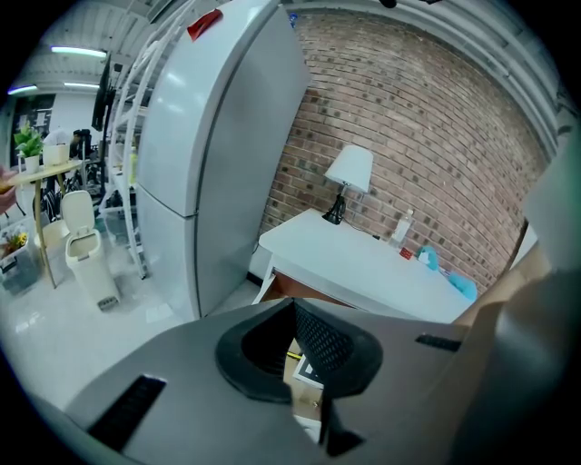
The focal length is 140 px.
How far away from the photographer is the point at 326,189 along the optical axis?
776 mm

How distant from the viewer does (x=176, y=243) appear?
1.272ft

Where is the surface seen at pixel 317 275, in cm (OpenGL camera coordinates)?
(5.0, -9.3, -26.3)

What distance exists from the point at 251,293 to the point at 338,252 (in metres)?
0.861

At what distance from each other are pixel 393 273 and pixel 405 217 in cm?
43.1

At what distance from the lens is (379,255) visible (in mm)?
477

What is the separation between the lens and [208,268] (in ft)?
1.836

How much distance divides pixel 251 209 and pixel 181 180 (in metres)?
0.424

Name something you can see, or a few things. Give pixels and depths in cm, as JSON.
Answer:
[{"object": "desk", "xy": [363, 262], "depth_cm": 37.4}]

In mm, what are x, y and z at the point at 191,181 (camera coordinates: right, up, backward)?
(-277, 132, -314)

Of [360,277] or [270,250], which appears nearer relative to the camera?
[270,250]

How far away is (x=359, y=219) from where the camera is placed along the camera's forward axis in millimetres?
755

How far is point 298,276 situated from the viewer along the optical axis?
13.85 inches

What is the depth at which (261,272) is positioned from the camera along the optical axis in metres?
1.032

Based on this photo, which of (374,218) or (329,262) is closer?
(329,262)

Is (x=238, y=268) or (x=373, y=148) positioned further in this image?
(x=238, y=268)

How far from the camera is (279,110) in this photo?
507 millimetres

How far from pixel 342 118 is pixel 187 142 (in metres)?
0.782
